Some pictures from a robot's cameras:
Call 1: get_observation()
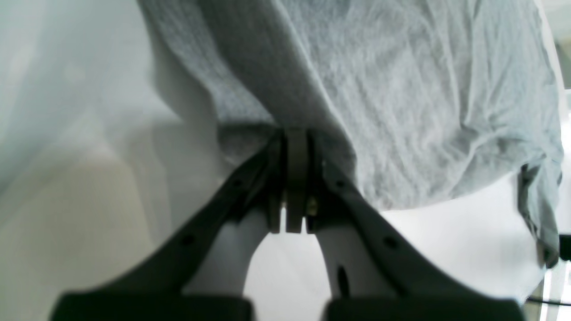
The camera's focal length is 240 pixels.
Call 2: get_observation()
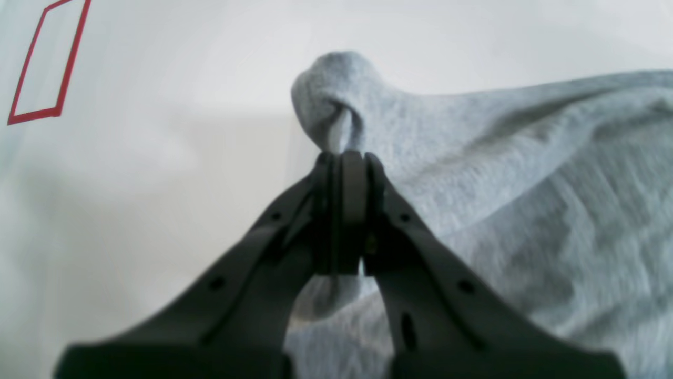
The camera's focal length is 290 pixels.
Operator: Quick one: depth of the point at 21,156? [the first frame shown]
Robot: Roughly 7.0 centimeters.
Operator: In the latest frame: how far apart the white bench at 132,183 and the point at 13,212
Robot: Roughly 14.5 centimeters.
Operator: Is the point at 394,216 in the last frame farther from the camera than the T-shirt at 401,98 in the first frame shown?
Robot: No.
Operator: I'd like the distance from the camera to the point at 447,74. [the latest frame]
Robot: Roughly 22.2 centimeters.
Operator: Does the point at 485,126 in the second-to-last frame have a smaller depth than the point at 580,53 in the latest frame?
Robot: No.
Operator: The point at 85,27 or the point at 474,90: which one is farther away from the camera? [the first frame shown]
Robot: The point at 474,90.
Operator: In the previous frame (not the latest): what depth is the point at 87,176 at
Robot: Roughly 7.7 centimeters.
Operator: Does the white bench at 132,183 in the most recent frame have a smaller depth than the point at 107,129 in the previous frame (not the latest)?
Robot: No.
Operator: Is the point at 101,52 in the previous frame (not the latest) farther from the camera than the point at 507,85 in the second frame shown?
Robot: No.
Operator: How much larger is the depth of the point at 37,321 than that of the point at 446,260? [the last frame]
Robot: Roughly 17.7 centimeters.
